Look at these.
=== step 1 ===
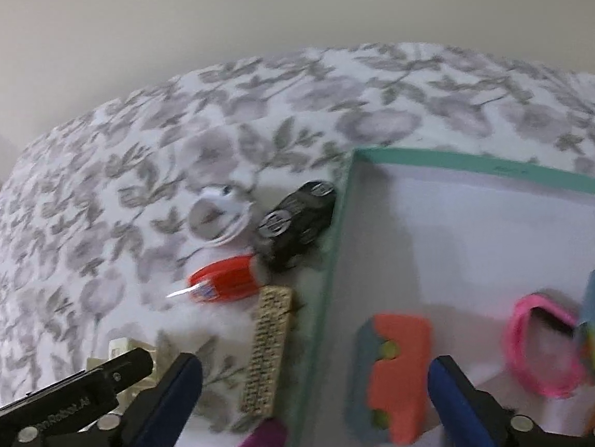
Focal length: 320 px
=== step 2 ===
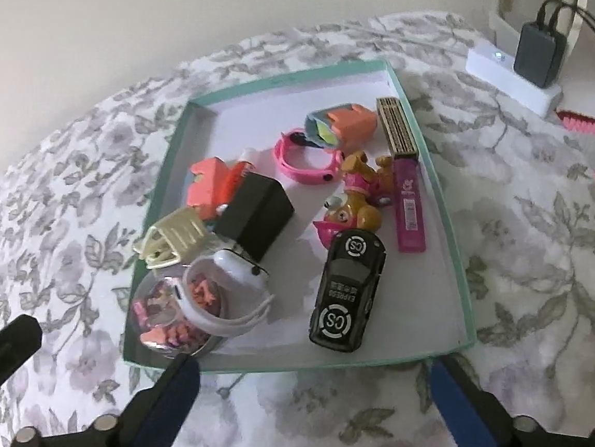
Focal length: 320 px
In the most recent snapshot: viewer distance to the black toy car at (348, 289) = 17.2 centimeters
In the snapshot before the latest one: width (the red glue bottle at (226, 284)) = 2.6 centimeters
